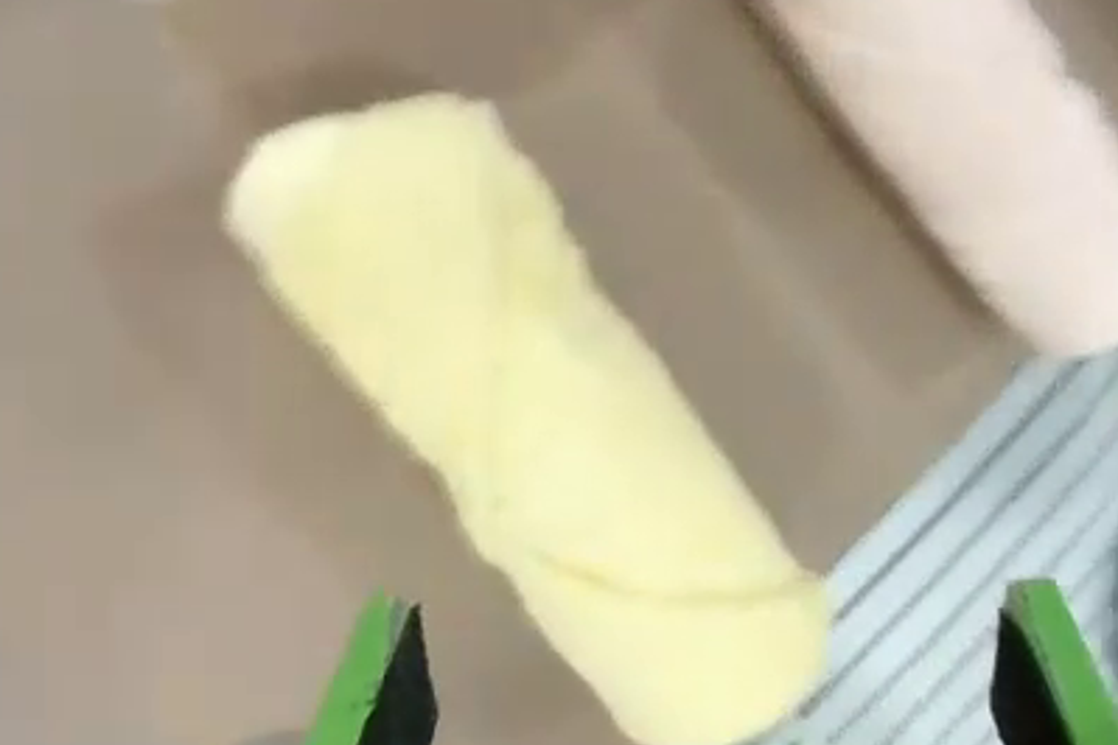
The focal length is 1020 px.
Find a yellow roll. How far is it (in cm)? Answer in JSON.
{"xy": [396, 225], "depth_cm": 25.3}
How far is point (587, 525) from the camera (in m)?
0.276
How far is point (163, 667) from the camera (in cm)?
29.7
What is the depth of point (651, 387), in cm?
28.9
